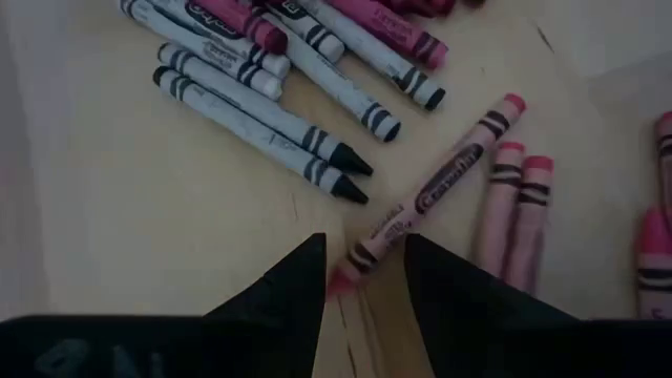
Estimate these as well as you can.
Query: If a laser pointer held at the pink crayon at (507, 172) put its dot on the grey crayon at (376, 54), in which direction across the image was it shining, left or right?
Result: Left.
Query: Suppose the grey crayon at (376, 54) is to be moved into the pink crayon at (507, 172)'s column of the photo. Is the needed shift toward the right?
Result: Yes.
